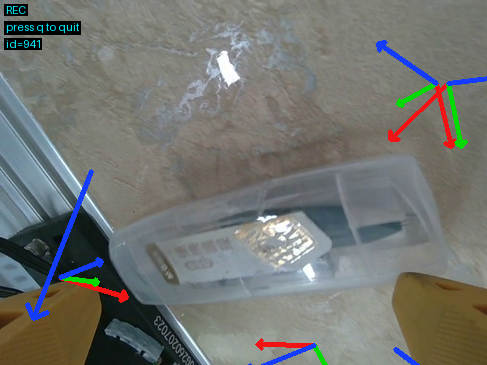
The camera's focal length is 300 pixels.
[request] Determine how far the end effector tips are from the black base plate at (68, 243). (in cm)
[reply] About 11.9cm
